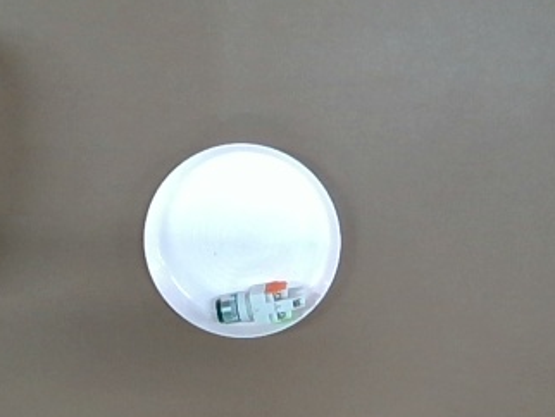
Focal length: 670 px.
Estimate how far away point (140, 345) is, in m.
0.656
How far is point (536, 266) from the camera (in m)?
0.640
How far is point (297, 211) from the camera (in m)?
0.633
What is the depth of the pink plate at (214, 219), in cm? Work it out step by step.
True span: about 18.7 cm
Opposite edges: (143, 241), (342, 241)
Span in pixels = 342 - 143 = 199 px
Distance = focal length * true span / span in pixels = 670 * 18.7 / 199 = 63.0 cm
